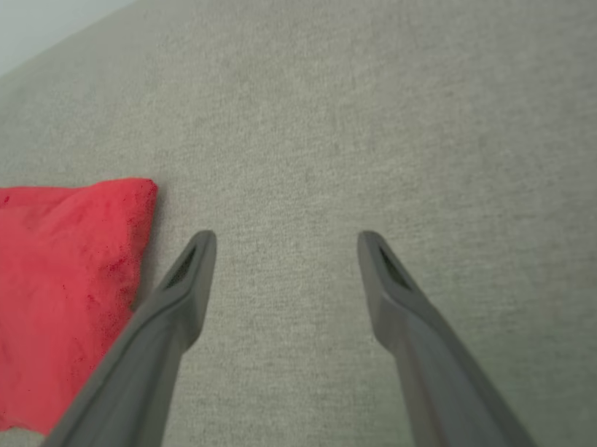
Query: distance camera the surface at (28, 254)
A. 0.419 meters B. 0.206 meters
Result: B
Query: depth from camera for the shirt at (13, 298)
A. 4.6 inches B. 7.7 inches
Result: B
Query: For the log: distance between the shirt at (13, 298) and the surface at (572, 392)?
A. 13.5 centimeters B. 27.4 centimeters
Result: B
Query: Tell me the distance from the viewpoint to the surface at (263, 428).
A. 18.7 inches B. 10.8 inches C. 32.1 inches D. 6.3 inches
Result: D
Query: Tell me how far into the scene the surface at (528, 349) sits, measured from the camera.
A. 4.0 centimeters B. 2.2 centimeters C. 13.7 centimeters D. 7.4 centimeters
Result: C
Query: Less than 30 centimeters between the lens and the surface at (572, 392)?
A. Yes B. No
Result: A
